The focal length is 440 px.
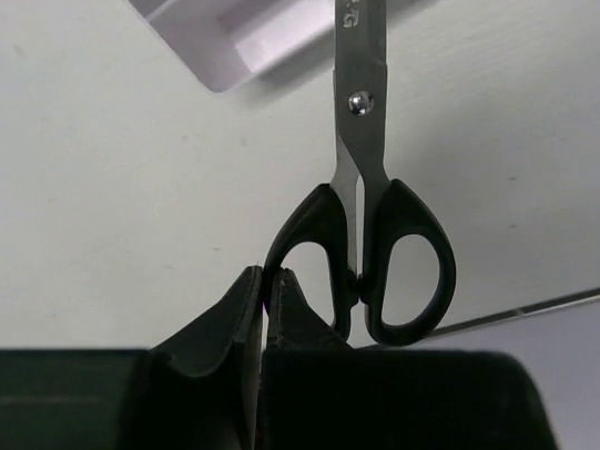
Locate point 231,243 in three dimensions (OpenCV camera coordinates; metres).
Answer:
(-0.058, 0.015, 0.363)

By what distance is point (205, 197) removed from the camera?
0.350m

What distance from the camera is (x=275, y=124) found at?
1.025 feet

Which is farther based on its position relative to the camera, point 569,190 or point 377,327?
point 569,190

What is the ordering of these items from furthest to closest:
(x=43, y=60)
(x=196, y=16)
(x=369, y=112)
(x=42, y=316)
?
(x=42, y=316) > (x=43, y=60) > (x=196, y=16) > (x=369, y=112)

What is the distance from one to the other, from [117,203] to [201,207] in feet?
0.261

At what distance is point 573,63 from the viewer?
0.851 ft

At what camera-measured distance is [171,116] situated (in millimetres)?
327

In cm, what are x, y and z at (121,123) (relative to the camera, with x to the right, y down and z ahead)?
(-14.1, -8.0, 33.9)

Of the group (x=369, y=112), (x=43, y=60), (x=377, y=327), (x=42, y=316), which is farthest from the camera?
(x=42, y=316)

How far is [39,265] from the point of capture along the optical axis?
0.423 metres

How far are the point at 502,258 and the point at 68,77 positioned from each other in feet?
1.169

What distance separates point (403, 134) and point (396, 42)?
0.058 m

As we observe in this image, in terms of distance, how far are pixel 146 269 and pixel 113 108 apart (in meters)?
0.146

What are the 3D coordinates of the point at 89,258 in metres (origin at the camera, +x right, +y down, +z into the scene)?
(-0.200, 0.032, 0.405)

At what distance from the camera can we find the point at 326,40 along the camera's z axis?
0.925ft

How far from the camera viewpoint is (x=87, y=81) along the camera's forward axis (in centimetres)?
33.0

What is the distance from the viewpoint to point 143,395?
39 millimetres

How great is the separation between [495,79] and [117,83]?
0.265 metres

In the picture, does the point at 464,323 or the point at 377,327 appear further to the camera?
the point at 464,323

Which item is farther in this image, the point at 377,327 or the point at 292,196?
the point at 292,196

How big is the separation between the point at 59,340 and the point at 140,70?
0.318 metres

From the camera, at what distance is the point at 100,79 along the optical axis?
0.327 meters
